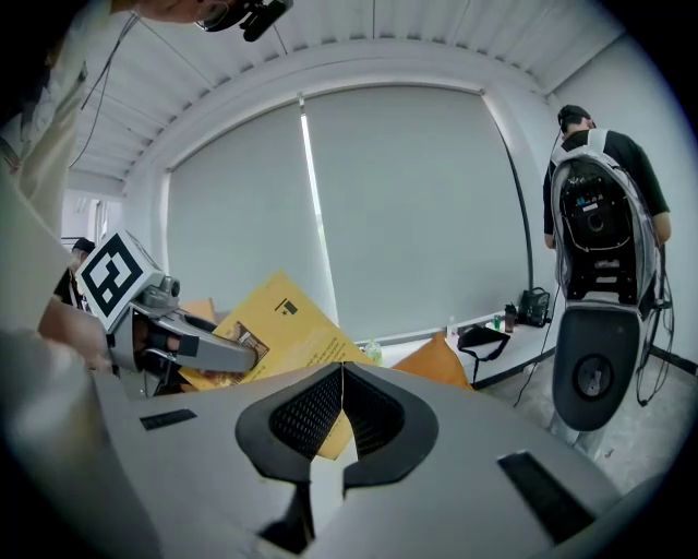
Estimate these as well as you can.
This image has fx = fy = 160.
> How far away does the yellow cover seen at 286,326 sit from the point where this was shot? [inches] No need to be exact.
The depth is 7 inches.
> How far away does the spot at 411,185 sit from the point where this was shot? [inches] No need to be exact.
The depth is 40 inches.
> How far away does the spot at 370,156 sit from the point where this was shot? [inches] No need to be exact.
The depth is 40 inches.
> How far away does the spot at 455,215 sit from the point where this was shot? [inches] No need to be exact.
The depth is 40 inches.
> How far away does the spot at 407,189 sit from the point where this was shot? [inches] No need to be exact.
The depth is 40 inches.
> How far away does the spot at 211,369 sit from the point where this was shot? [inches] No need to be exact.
The depth is 5 inches.
